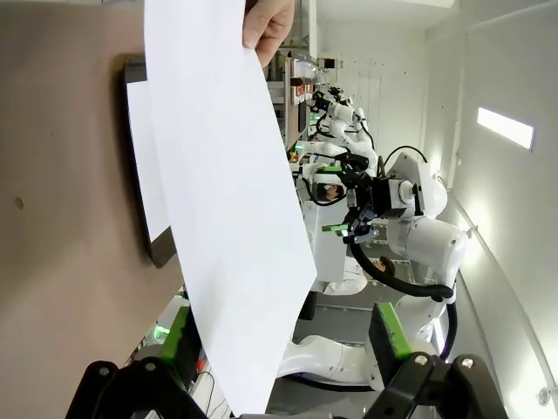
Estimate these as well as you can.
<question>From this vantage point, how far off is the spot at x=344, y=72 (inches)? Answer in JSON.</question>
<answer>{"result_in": 187.8}</answer>
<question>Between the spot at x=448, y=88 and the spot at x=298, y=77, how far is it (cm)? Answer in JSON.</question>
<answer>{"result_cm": 276.5}</answer>
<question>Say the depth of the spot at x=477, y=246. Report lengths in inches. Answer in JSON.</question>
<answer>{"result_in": 108.7}</answer>
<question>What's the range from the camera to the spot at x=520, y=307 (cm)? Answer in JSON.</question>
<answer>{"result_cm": 185.5}</answer>
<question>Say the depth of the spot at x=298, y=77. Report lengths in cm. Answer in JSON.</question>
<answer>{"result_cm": 210.9}</answer>
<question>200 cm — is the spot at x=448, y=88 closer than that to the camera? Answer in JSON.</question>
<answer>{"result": false}</answer>
